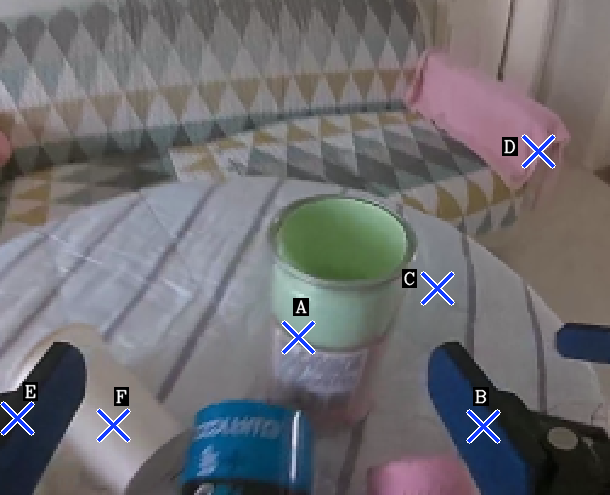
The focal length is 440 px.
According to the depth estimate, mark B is 8.8 cm from the camera.
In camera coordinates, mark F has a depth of 18.8 cm.
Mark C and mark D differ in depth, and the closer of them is mark C.
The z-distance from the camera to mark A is 20.0 cm.
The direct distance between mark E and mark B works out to 10.1 cm.
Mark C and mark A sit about 18.7 cm from each other.
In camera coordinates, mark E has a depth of 7.4 cm.
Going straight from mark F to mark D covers 125.3 cm.
